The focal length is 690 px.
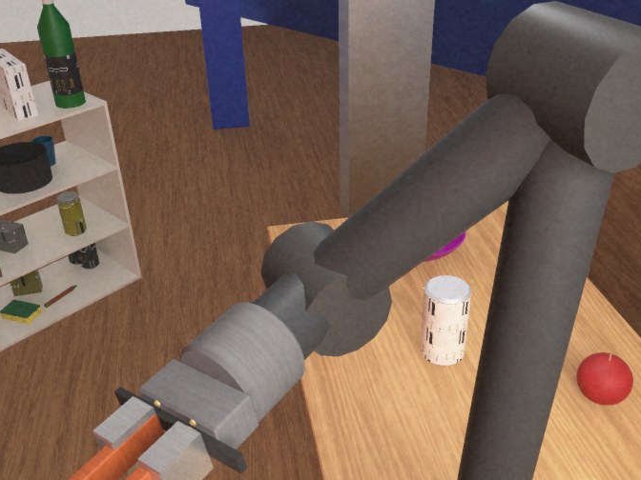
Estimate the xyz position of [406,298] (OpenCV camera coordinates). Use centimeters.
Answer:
(14.4, 9.8, 114.7)

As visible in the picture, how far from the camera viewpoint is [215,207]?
2.87 metres

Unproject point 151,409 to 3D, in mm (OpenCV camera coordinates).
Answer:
(-108, 108, 441)

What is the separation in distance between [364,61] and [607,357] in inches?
63.39

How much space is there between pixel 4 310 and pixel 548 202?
218.7cm

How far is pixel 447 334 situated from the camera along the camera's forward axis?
0.97 m

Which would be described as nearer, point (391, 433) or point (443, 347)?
point (391, 433)

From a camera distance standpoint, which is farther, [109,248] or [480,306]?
[109,248]

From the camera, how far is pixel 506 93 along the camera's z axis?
402 mm

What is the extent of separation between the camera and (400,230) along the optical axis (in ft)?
1.50

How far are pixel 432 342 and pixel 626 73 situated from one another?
2.234 feet

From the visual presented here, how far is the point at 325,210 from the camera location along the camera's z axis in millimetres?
2827

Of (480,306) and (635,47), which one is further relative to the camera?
(480,306)

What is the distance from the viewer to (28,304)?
226.4 cm

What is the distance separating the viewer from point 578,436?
889mm

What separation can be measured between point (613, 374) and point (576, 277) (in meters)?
0.54

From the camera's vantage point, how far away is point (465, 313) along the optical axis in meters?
0.96
